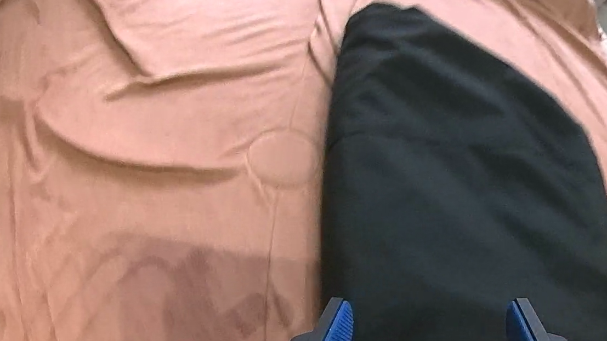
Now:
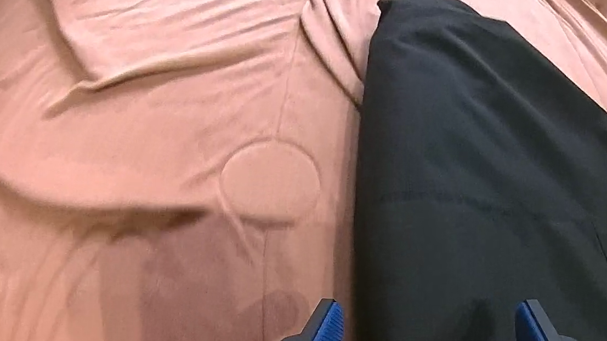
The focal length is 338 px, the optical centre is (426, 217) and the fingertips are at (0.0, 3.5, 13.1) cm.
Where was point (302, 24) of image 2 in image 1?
[310, 47]
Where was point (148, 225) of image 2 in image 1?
[193, 180]
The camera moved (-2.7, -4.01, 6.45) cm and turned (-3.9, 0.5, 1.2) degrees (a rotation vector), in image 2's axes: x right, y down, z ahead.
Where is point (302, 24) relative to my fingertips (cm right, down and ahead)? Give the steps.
Match in image 1: (310, 47)
Lens distortion: too large to triangulate
Estimated depth ≈ 22.1 cm
Right of the camera ≈ -9.7 cm
Down from the camera ≈ -15.2 cm
Offset = (right, down, depth) − fingertips = (-9.7, -15.2, 22.1) − (0.0, 3.5, 13.1) = (-9.7, -18.7, 9.0) cm
Is that point where the fingertips would close? no
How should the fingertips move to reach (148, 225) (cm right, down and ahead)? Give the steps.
Match in image 1: (193, 180)
Lens distortion: too large to triangulate
Estimated depth ≈ 13.0 cm
Right of the camera ≈ -14.3 cm
Down from the camera ≈ 0.4 cm
Offset = (right, down, depth) − fingertips = (-14.3, 0.4, 13.0) − (0.0, 3.5, 13.1) = (-14.3, -3.1, -0.1) cm
Is that point where the fingertips would close? no
